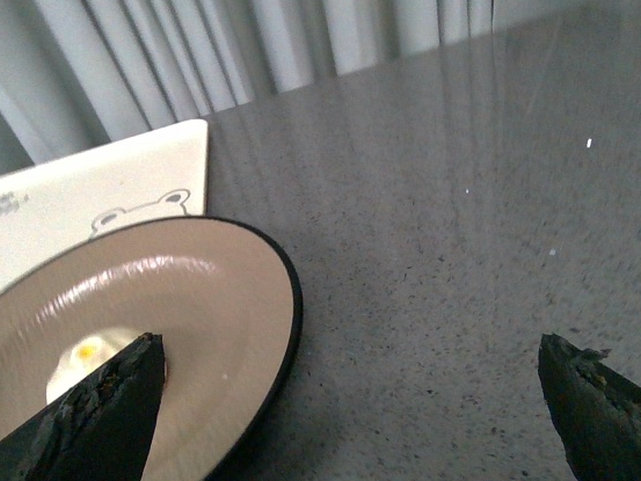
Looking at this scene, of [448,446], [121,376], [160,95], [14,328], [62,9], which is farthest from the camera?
[160,95]

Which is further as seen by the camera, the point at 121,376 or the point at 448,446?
the point at 448,446

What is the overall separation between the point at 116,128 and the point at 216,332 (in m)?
0.465

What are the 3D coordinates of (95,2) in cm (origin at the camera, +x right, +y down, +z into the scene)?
(-26.0, -27.5, 52.3)

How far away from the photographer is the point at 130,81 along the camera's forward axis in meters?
0.584

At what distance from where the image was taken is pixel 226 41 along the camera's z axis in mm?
574

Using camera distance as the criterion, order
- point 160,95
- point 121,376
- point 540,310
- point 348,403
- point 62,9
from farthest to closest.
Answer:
point 160,95 → point 62,9 → point 540,310 → point 348,403 → point 121,376

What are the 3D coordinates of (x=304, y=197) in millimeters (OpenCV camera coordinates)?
(-15, -38, 407)

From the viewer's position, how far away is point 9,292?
0.293 m

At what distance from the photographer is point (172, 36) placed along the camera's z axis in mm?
560

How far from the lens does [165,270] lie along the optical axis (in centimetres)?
30.7

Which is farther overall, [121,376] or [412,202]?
[412,202]

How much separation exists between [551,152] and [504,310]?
0.588ft

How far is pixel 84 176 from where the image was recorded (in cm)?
56.0

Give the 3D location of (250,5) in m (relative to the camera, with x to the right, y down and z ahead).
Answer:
(-0.088, -0.298, 0.580)

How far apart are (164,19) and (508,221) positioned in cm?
46.5

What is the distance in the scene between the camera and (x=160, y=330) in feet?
0.921

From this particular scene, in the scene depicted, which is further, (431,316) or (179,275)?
(179,275)

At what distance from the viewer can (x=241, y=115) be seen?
0.605m

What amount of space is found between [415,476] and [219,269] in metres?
0.161

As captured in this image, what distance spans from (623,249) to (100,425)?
0.300 meters

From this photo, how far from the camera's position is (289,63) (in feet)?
2.028

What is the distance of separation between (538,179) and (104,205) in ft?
1.365
